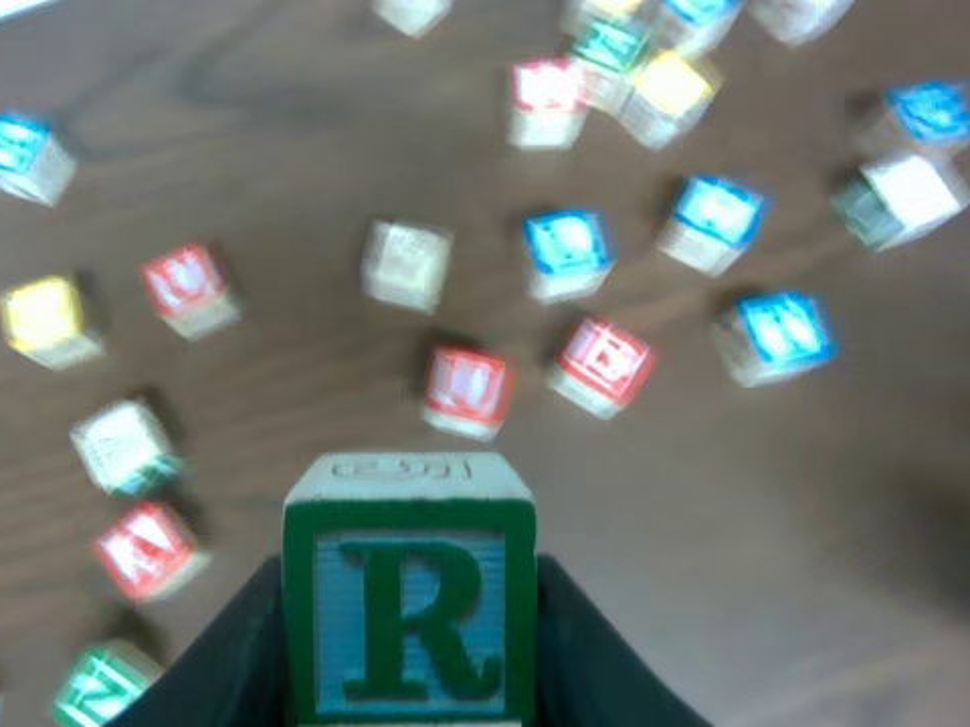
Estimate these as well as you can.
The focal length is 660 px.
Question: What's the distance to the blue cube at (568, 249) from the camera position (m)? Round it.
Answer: About 0.31 m.

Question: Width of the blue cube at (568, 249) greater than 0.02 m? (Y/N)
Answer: Y.

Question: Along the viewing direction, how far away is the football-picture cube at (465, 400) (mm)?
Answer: About 289 mm.

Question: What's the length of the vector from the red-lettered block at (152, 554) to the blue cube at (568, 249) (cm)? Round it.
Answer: About 23 cm.

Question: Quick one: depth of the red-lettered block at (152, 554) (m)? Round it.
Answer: About 0.27 m.

